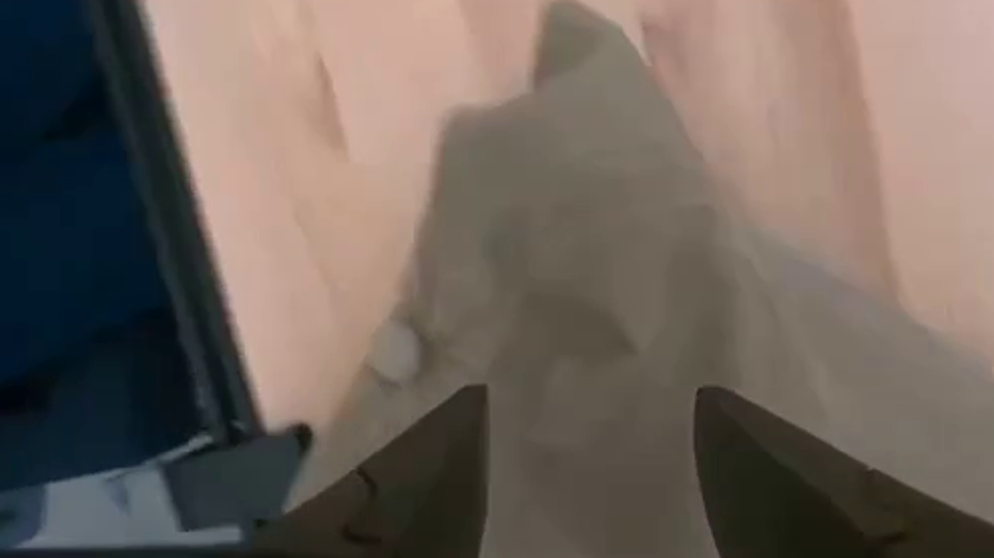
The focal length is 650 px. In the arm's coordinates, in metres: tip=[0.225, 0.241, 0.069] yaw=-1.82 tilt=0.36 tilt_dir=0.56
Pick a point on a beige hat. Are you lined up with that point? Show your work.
Beige hat: at (601, 320)
Spot straight below the gripper: (653, 331)
Gap right in the image ≈ -0.015 m
Gap up in the image ≈ 0.003 m
Image right, in the arm's axes = (cos(yaw), sin(yaw)) = (cos(-1.82), sin(-1.82)) = (-0.247, -0.969)
Image up, in the arm's axes = (-sin(yaw), cos(yaw)) = (0.969, -0.247)
Move = gap right * image right + gap up * image up = -0.015 * (-0.247, -0.969) + 0.003 * (0.969, -0.247) = (0.007, 0.014) m
New position = tip + move = (0.225, 0.241) + (0.007, 0.014) = (0.232, 0.255) m
Length of the move = sqrt(0.007^2 + 0.014^2) = 0.016 m
Lined up (within 0.02 m)? 0.016 < 0.02, so yes
